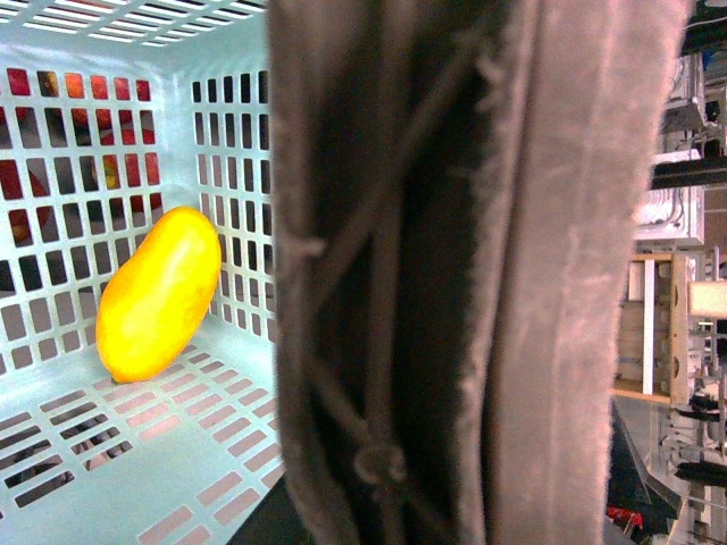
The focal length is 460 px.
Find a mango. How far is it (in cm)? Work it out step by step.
Position in the image: (155, 300)
Edge pixels: (105, 364), (214, 231)
Size in the image = sqrt((214 - 105)**2 + (364 - 231)**2) = 172 px
Real size ~ 10.7 cm
Depth = focal length * real size / size in the image = 460 * 10.7 / 172 = 28.6 cm
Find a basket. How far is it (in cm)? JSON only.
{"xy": [122, 90], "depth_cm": 28.0}
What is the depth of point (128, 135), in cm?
29.4
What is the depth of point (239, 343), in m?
0.33
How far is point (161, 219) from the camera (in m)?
0.29
